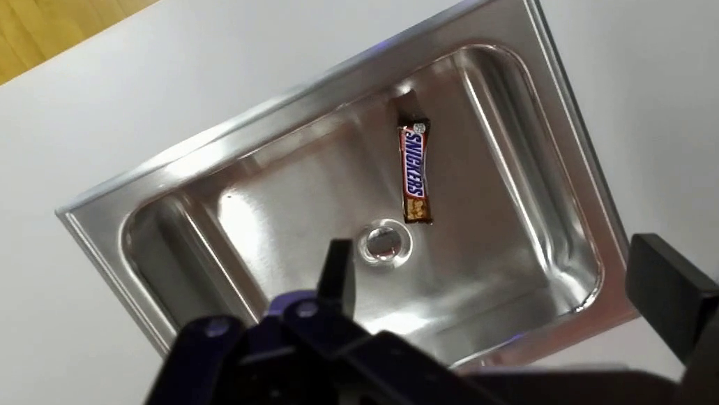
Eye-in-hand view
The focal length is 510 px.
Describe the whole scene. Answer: A shiny metal sink is set in a white surface, with a wrapped Snickers bar lying in the basin near the round drain. Dark gripper parts show along the bottom and right side of the view. A bit of yellowish wood-like surface is visible in the top left corner.
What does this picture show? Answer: It shows a view from above of a metal sink with a Snickers bar in it, with parts of a dark gripper in the foreground.
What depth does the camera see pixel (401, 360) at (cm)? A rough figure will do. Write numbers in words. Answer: nine centimetres
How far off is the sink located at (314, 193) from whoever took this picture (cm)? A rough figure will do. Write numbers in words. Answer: sixty centimetres
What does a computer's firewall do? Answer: Blocks unwanted network traffic
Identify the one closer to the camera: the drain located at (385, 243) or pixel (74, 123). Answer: pixel (74, 123)
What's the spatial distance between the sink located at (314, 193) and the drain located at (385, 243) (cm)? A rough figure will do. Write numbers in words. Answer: ten centimetres
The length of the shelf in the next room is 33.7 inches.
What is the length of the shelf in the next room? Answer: The shelf in the next room is 33.7 inches long.
